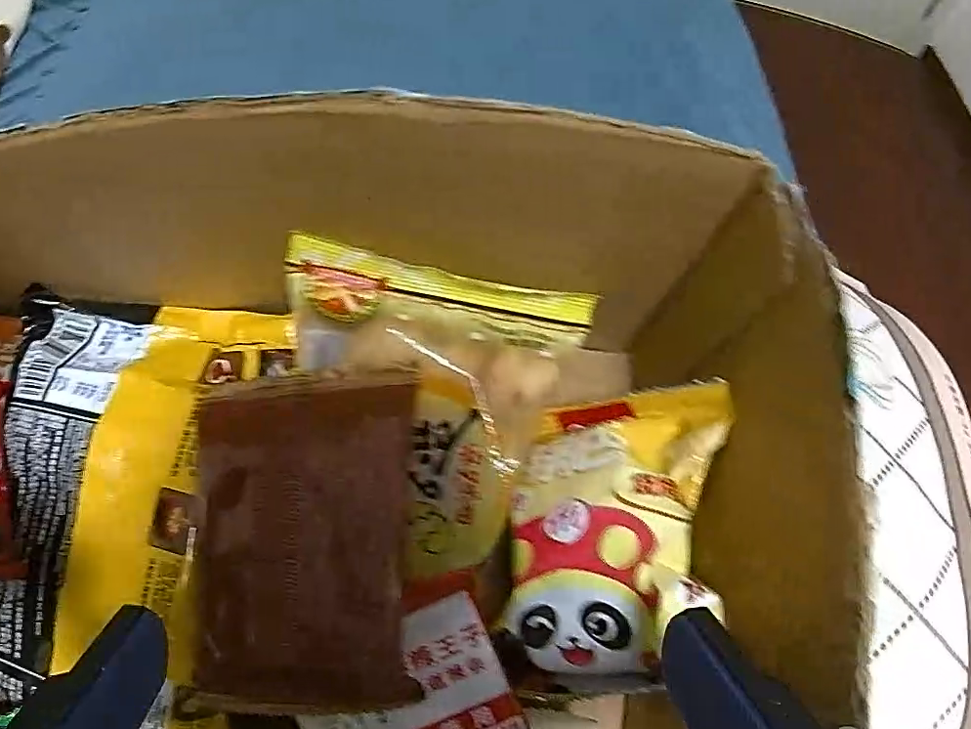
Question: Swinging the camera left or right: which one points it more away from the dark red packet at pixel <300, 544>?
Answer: Right

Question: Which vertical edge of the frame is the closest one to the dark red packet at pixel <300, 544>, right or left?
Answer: Left

